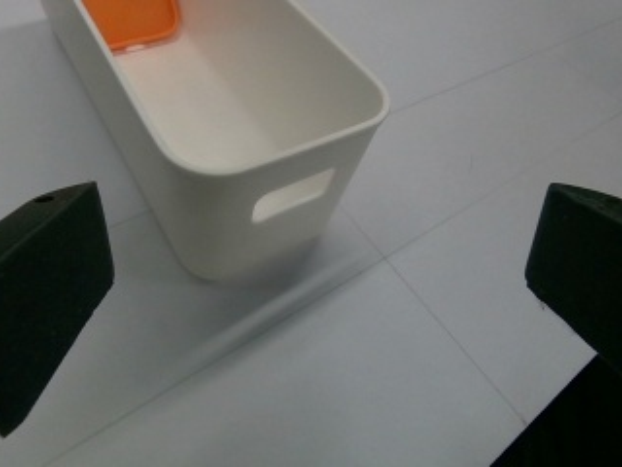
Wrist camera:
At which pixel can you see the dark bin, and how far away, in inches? I don't see any dark bin in this image.
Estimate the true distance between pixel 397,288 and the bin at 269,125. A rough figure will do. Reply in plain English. approx 5 inches
